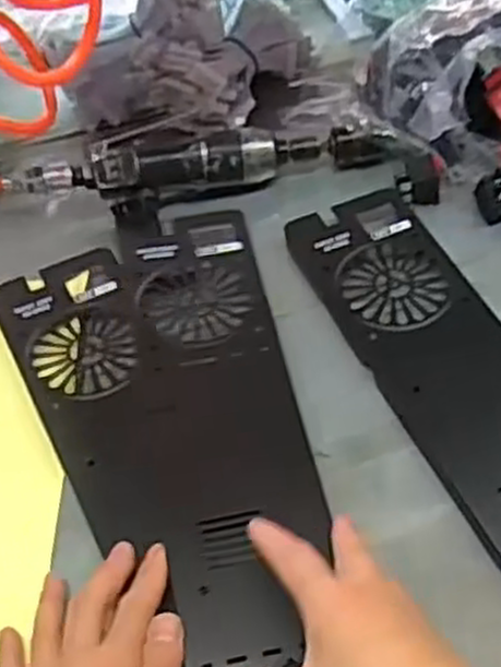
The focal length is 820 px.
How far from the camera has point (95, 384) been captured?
0.564 meters

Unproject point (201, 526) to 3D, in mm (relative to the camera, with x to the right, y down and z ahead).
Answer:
(-28, 112, 463)

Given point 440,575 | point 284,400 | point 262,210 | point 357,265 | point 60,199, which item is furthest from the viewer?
point 60,199

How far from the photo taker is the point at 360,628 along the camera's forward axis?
1.055 ft

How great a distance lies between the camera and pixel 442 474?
0.499m

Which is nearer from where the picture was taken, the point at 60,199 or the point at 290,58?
the point at 290,58

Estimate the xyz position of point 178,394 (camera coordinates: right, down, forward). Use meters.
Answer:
(-0.046, 0.042, 0.538)

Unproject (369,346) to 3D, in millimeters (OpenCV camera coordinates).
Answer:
(82, 11, 570)

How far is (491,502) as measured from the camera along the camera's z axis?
0.474 metres

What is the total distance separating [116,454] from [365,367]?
0.575ft

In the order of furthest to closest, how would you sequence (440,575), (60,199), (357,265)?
(60,199), (357,265), (440,575)

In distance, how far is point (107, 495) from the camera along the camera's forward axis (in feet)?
1.644

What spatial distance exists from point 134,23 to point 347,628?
0.580 m

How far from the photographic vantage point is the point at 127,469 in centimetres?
51.1

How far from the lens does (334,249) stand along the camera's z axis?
63.1cm

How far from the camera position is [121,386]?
0.556m

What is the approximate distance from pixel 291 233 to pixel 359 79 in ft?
0.548

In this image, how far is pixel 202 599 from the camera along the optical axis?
428 millimetres

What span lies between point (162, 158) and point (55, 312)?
5.82 inches

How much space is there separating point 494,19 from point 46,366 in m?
0.371

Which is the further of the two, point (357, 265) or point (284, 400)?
point (357, 265)

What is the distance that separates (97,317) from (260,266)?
12.3cm
